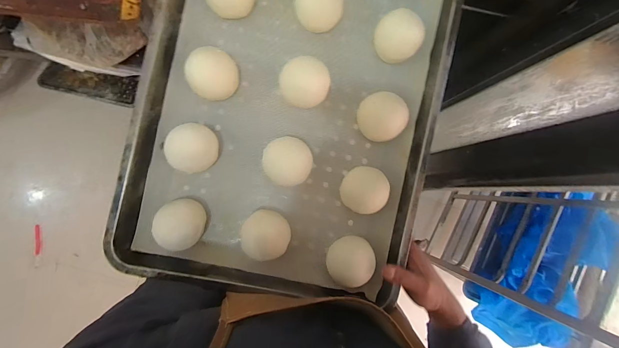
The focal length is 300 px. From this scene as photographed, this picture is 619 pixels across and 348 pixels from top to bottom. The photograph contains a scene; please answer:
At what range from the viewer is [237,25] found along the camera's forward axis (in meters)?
0.438

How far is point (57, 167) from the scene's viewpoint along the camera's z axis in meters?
1.511

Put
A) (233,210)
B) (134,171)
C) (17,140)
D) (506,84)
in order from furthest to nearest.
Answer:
1. (17,140)
2. (506,84)
3. (233,210)
4. (134,171)

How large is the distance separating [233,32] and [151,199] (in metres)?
0.270

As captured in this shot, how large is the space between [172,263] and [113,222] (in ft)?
0.305

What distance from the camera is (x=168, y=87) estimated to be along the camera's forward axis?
0.424m

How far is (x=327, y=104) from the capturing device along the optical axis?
0.450 m

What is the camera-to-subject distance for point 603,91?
47.7 centimetres

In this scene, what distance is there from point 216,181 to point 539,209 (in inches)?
46.77

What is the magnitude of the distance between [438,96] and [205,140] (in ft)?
1.068

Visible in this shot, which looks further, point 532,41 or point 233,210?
point 532,41

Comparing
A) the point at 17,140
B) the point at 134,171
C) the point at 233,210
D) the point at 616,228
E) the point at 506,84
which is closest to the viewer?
the point at 134,171

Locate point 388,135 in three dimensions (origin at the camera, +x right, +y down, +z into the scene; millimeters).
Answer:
(109, -53, 414)

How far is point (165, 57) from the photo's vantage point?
0.410 metres

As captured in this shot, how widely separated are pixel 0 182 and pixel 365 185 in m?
1.703

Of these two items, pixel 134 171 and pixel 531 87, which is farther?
pixel 531 87

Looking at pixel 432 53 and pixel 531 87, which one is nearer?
pixel 432 53

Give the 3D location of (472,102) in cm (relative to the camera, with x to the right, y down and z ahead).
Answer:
(48.9, -21.3, 90.1)

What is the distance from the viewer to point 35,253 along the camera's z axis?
1.368 metres

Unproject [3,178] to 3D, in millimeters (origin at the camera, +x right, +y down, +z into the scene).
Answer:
(-1363, 19, 1340)

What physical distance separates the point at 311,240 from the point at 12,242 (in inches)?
64.93

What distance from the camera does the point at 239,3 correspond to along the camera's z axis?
1.394ft

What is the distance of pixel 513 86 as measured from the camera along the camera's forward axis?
2.484 ft
